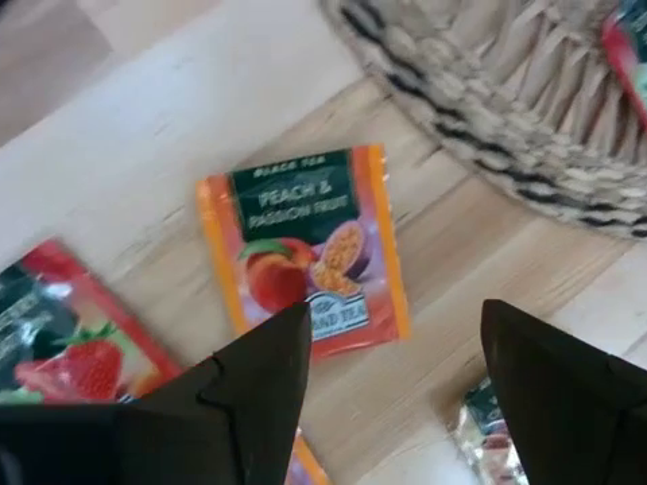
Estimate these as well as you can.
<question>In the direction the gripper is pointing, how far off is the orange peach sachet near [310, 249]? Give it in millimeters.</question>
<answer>About 49 millimeters.</answer>
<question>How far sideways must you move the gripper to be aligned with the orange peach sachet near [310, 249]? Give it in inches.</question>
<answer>1.1 inches left.</answer>
